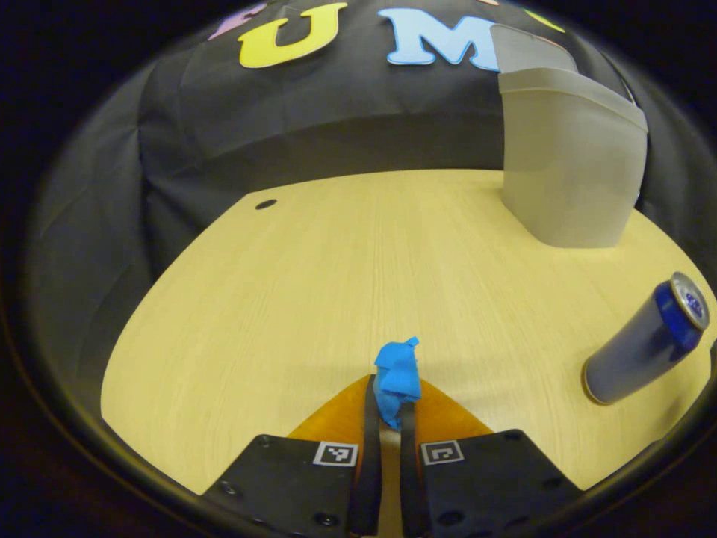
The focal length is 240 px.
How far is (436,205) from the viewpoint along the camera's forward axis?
41.4 centimetres

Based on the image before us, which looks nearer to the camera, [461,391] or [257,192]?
[461,391]

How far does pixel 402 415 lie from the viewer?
84 mm

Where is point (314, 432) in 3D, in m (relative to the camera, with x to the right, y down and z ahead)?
(-0.020, 0.075, 0.075)

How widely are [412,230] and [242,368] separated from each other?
30.8cm

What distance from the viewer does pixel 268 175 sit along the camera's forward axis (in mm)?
655

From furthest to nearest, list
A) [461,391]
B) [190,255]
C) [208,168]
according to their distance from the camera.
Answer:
[208,168], [190,255], [461,391]

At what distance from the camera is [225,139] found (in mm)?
550

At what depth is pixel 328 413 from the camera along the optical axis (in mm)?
91

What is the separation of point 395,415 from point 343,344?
12.0 cm

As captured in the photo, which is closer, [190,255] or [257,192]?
[190,255]

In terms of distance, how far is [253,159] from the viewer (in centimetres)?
61.2

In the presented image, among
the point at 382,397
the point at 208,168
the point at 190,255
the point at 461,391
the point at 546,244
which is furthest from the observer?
the point at 208,168

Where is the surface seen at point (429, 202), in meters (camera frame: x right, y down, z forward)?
(0.135, -0.148, 0.431)

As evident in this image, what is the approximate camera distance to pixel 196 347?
0.731ft

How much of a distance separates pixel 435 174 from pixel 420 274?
43.9cm

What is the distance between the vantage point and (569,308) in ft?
0.589

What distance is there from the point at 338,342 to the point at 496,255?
0.230 meters

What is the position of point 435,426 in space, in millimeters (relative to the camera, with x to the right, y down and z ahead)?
(30, 74, 75)

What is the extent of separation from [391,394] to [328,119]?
68.0 centimetres

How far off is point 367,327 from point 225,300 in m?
0.200

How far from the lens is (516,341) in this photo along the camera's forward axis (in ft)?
0.559

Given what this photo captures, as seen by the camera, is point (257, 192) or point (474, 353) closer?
point (474, 353)
